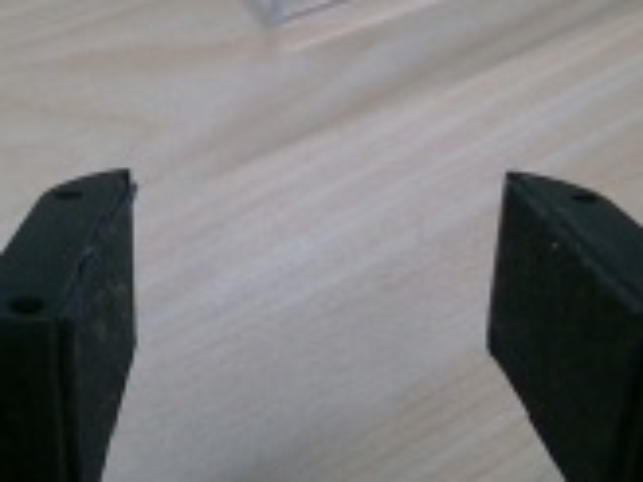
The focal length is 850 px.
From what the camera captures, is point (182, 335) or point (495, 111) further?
point (495, 111)

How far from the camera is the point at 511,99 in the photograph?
18.7 centimetres

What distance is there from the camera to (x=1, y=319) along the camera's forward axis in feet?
0.243

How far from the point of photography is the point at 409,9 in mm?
199

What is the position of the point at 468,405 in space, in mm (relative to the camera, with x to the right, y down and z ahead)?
(24, 28, 145)

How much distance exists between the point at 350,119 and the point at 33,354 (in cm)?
11.3

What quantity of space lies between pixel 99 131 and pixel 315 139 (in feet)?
0.141

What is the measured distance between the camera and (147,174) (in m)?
0.162

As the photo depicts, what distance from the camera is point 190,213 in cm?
15.9

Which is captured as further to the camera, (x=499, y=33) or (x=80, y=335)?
(x=499, y=33)

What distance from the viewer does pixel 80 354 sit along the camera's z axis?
7.9 cm

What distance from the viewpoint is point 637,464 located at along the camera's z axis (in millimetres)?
78

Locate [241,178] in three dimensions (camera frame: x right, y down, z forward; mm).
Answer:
(-16, -12, 165)

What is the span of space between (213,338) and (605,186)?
87 mm

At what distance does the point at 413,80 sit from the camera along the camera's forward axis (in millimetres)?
186

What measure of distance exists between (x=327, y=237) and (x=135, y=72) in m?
0.055

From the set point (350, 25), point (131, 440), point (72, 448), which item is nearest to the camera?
point (72, 448)

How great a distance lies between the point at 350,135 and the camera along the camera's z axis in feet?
0.574

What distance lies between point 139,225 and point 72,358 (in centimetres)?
8.1

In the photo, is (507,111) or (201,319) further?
(507,111)

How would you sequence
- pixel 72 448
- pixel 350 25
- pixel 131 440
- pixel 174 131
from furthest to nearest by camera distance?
pixel 350 25, pixel 174 131, pixel 131 440, pixel 72 448

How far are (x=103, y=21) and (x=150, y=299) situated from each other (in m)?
0.071

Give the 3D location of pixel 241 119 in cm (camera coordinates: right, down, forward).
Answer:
(-1.7, -2.5, 17.3)
